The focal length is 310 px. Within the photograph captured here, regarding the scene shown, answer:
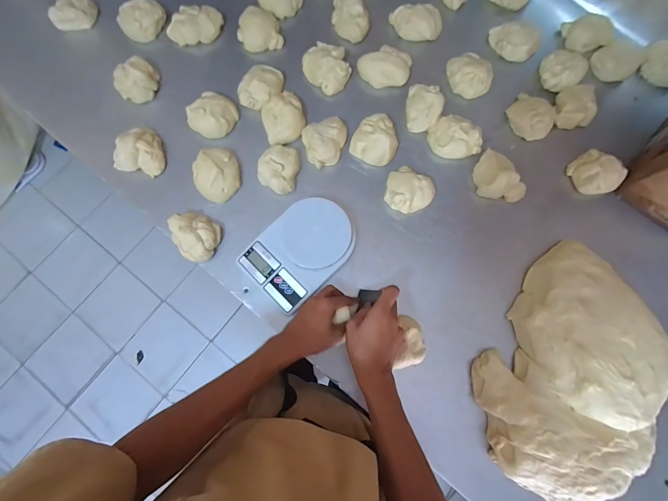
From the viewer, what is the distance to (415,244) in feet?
2.12

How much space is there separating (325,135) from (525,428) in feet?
2.03

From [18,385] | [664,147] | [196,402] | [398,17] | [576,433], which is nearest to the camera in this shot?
[196,402]

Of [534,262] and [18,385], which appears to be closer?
[534,262]

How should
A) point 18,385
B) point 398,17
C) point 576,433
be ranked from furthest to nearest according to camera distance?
point 18,385, point 398,17, point 576,433

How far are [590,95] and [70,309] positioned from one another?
82.72 inches

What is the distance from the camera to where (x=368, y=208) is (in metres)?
0.66

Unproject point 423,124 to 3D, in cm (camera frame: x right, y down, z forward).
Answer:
(18.9, -26.7, 66.4)

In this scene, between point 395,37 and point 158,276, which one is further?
point 158,276

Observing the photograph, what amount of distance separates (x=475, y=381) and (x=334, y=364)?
252 mm

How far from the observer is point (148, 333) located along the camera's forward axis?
1.49 metres

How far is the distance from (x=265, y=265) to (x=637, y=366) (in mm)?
633

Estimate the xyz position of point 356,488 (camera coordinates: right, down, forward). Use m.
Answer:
(0.024, 0.255, 0.336)

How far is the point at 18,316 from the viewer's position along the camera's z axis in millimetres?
1532

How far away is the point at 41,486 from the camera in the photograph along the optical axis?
0.892 feet

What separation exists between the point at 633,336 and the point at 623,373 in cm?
6.8

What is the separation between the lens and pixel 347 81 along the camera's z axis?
0.70 metres

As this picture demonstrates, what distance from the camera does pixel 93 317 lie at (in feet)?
4.96

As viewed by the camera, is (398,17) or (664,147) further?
(398,17)

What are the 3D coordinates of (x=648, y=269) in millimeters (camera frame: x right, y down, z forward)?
(647, 39, 647)

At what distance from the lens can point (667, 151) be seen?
1.840 ft

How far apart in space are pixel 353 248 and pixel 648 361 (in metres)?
0.51

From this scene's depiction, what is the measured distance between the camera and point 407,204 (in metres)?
0.61
